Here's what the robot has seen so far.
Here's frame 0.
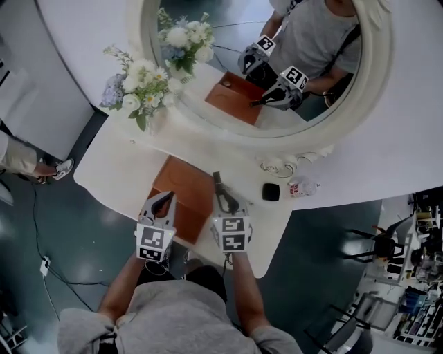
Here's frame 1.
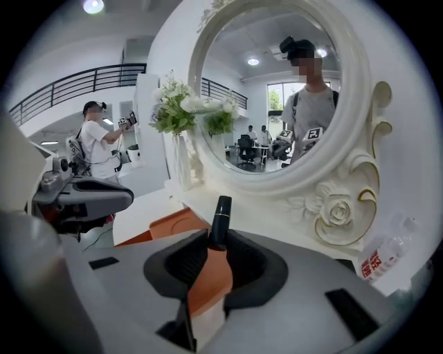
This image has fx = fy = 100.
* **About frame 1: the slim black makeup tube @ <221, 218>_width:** 1.8 cm
